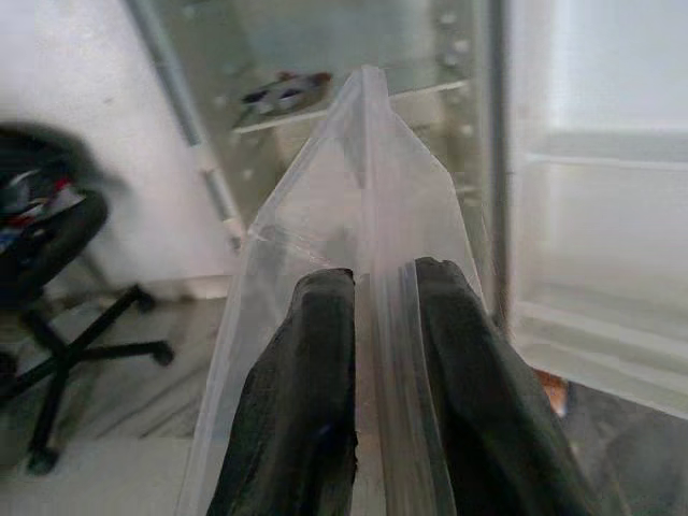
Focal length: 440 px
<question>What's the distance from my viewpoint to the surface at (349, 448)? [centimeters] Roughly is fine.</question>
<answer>6 cm</answer>
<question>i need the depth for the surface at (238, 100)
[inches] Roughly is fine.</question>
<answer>28 in</answer>
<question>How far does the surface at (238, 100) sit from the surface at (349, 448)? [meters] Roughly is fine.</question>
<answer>0.74 m</answer>
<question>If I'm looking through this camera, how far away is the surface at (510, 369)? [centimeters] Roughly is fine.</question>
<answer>6 cm</answer>
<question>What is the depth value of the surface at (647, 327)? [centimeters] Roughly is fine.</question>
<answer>54 cm</answer>
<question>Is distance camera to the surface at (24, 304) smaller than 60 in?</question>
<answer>Yep</answer>
